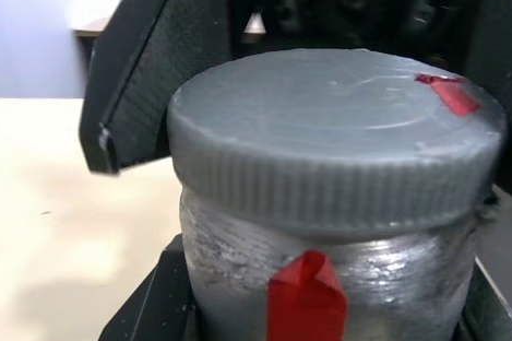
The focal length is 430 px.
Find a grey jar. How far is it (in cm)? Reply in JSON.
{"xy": [382, 318], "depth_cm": 5.6}
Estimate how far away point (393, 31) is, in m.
0.11
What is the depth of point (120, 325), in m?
0.06
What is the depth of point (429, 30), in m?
0.10
